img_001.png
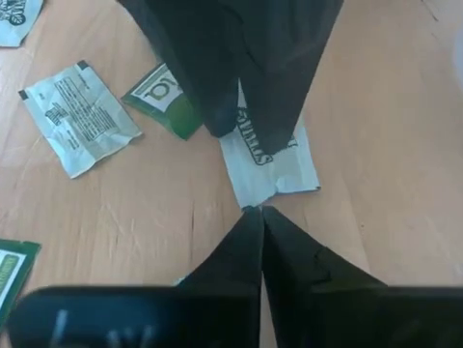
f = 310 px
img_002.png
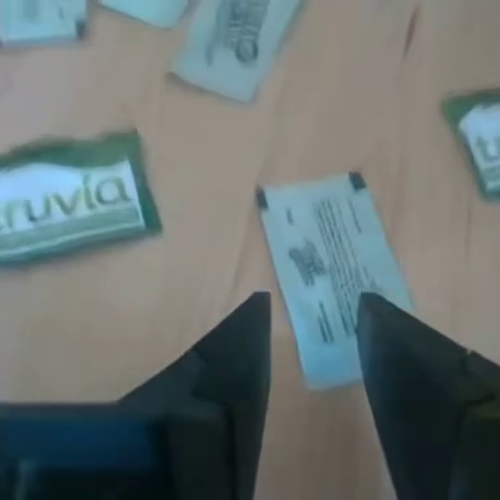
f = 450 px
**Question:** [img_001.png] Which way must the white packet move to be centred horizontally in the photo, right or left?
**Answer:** right

